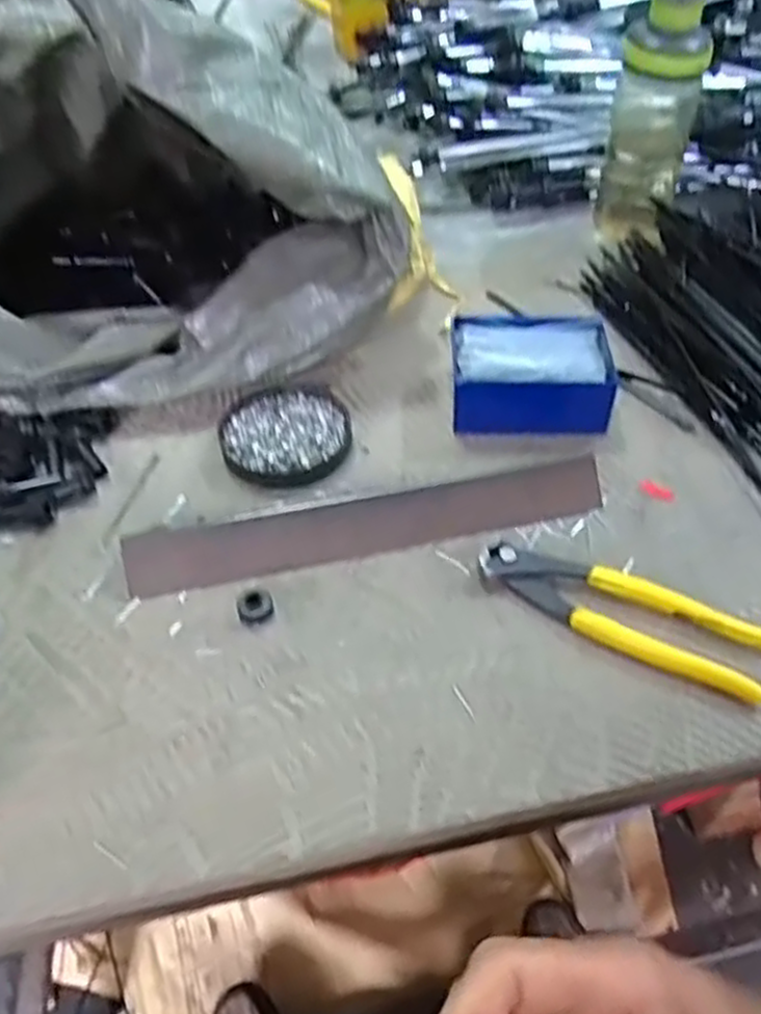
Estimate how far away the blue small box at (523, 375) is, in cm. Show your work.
Edges: (451, 377), (617, 377)
True size: about 11.5 cm
Size in pixels = 617 - 451 = 166 px
Focal length: about 800 px
Depth = focal length * true size / size in pixels = 800 * 11.5 / 166 = 55.4 cm
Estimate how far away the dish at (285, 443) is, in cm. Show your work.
Edges: (217, 436), (353, 437)
True size: about 9.0 cm
Size in pixels = sqrt((353 - 217)^2 + (437 - 436)^2) = 136 px
Depth = focal length * true size / size in pixels = 800 * 9.0 / 136 = 52.9 cm
